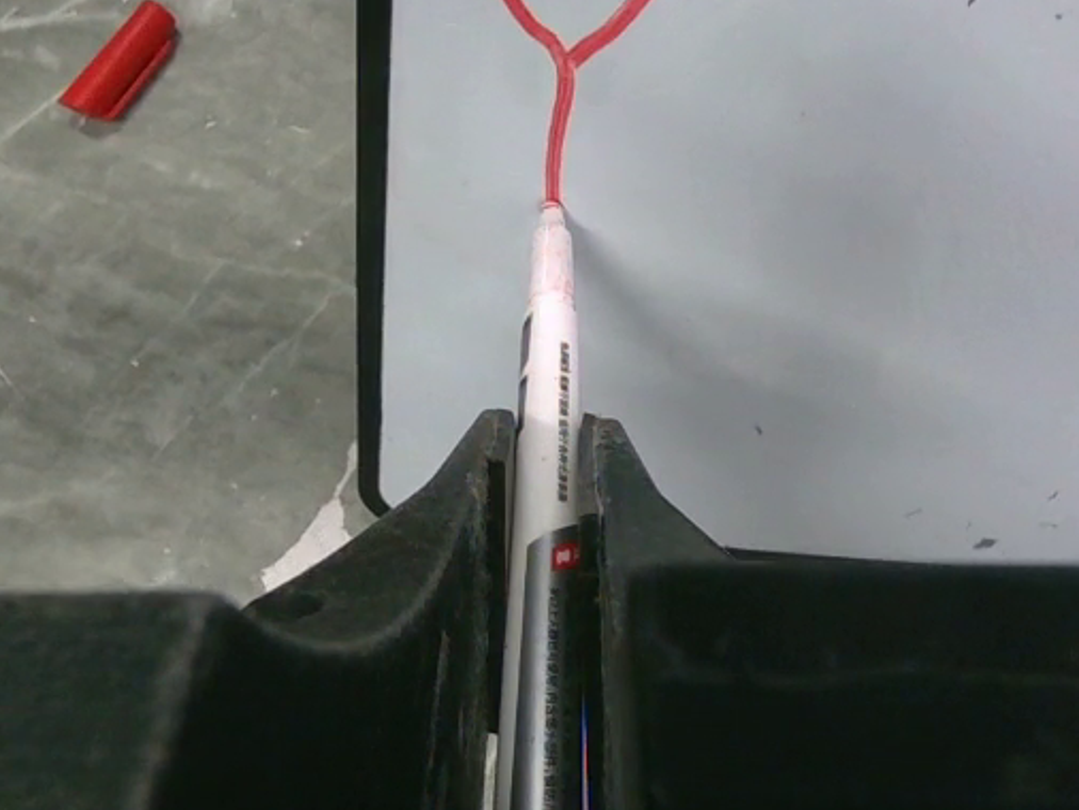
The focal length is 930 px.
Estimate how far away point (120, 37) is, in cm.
28.0
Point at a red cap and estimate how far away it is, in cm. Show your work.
Location: (114, 79)
Edge pixels: (82, 116), (171, 13)
Size in the image = sqrt((171 - 82)**2 + (116 - 13)**2) = 136 px
True size ~ 4.2 cm
Distance from the camera = focal length * true size / size in the image = 930 * 4.2 / 136 = 28.7 cm
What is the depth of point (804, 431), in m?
0.240
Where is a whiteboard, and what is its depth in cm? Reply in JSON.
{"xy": [1031, 233], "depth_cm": 19.5}
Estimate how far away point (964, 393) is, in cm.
23.0
